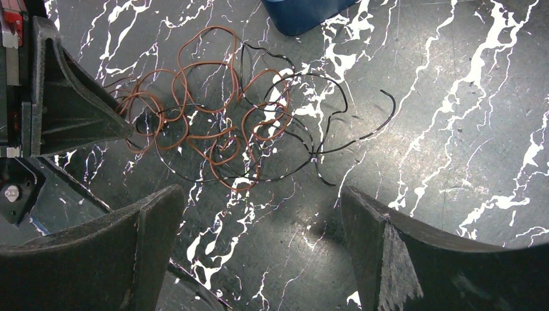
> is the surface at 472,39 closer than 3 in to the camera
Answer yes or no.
No.
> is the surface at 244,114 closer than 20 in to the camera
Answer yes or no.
Yes.
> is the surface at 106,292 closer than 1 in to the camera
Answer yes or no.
No.
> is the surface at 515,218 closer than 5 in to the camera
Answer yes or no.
No.
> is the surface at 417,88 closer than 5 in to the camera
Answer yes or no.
No.
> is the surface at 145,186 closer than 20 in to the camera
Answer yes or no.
Yes.
